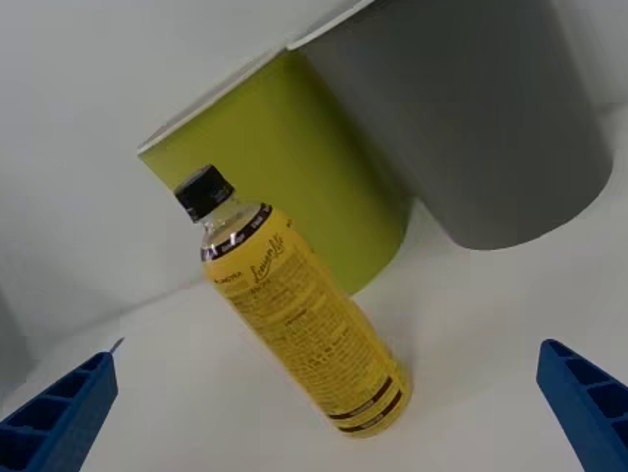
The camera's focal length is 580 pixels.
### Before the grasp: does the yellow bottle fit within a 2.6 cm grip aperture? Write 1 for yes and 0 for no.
0

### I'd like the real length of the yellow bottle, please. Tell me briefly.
Approximately 20.8 cm.

